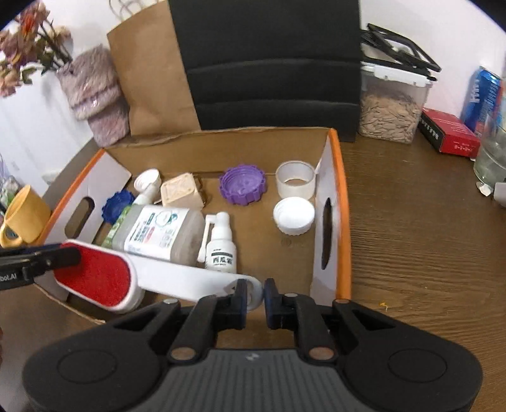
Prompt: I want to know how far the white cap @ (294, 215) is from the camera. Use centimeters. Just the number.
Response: 23.3

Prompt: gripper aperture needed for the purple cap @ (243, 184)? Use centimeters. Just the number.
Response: 5.4

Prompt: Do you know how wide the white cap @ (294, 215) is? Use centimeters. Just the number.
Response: 4.2

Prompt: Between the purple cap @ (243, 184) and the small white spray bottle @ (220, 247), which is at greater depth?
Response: purple cap

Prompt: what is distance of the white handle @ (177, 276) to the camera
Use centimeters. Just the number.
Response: 16.4

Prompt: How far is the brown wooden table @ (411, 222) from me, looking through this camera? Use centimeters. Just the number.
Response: 22.0

